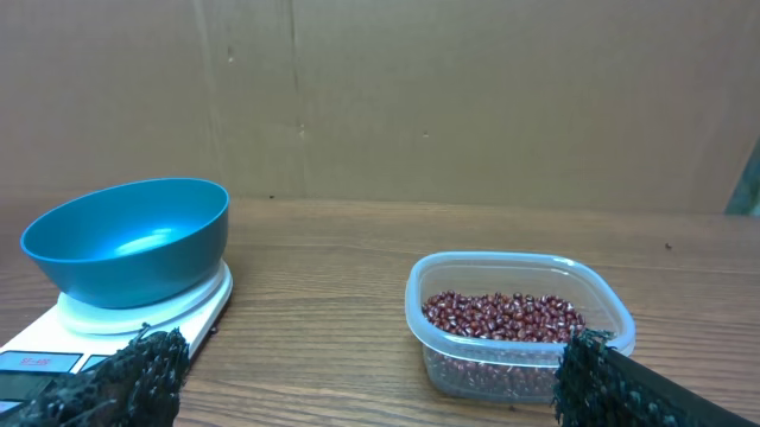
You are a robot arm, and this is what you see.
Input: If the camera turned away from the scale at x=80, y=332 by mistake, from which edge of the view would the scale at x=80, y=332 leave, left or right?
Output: left
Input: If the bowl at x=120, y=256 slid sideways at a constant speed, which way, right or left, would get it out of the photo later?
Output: right
